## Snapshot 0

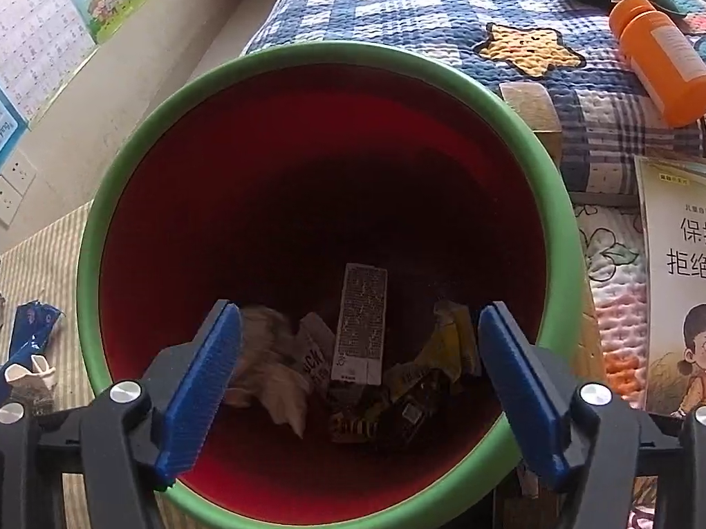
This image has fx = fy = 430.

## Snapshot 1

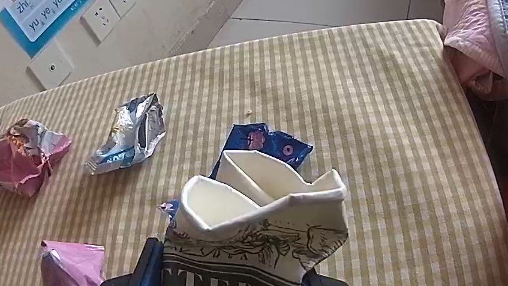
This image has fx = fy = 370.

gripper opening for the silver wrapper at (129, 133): 4.3cm
